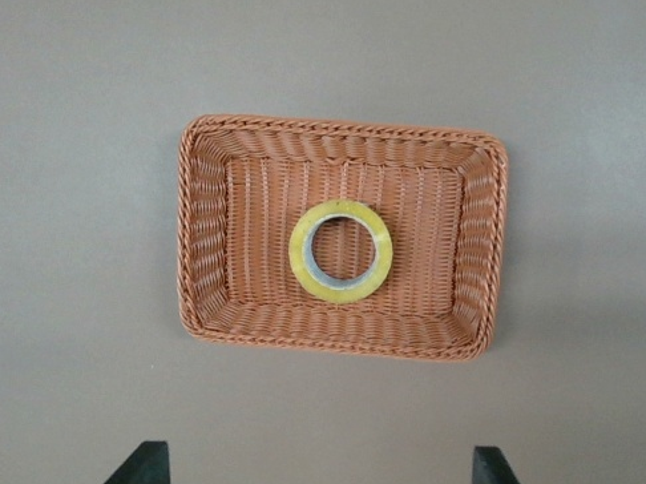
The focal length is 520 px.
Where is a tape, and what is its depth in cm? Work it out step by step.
Pixel: (340, 251)
Edges: (294, 227), (387, 273)
Apparent span = sqrt((387 - 294)^2 + (273 - 227)^2) = 104 px
Real span: about 11.2 cm
Depth = focal length * real span / apparent span = 520 * 11.2 / 104 = 56.0 cm
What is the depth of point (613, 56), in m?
0.567
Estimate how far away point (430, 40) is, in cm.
57.2
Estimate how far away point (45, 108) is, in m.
0.598
